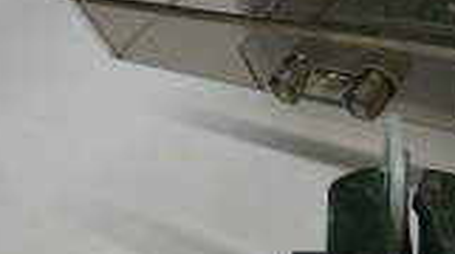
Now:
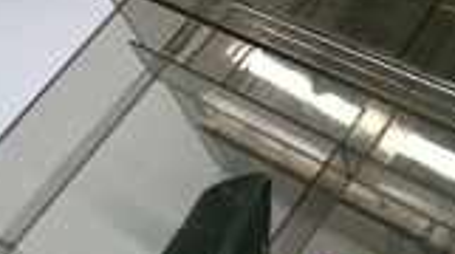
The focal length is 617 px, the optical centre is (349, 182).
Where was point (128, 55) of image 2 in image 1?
out of view
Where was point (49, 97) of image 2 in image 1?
out of view
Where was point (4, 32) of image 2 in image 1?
hidden
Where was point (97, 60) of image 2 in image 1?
out of view
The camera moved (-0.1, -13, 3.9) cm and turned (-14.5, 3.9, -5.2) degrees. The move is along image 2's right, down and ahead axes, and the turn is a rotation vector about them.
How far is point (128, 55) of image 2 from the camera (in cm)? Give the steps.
Match in image 1: out of view, so can't triangulate
Depth by eye ≈ 17.3 cm
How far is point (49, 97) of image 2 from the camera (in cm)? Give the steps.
Match in image 1: out of view, so can't triangulate
Depth by eye ≈ 15.6 cm
